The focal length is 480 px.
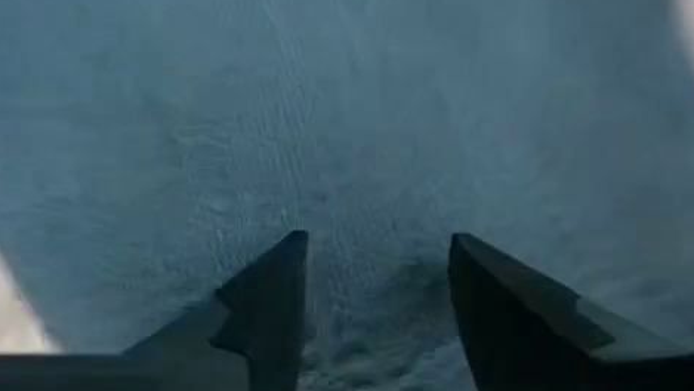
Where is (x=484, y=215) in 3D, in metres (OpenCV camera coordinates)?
(0.038, 0.006, 0.134)

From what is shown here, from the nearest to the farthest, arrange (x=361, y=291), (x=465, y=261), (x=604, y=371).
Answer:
(x=604, y=371)
(x=465, y=261)
(x=361, y=291)

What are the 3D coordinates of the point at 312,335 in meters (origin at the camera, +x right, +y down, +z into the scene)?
(-0.009, 0.037, 0.129)

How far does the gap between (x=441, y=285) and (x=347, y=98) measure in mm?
58

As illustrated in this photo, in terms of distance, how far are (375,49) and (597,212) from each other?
0.080m

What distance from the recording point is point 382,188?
0.439 feet

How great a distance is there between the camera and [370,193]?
13.4 centimetres

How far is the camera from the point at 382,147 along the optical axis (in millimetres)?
135

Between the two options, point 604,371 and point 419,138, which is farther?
point 419,138

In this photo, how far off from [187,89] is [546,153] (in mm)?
106

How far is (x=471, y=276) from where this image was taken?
9.2 cm

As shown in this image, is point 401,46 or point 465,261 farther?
point 401,46

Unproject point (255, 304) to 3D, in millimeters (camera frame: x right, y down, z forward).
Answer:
(-14, 16, 72)

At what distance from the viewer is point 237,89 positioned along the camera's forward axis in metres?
0.137

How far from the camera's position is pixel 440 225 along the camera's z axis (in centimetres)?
13.3

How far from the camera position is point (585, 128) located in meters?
0.141

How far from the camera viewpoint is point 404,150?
0.135m

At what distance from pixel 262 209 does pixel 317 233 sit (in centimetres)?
1.7

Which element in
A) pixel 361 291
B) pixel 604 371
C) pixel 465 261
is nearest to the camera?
pixel 604 371

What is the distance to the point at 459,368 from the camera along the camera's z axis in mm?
129

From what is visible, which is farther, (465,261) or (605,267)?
(605,267)

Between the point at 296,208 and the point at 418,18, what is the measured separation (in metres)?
0.066
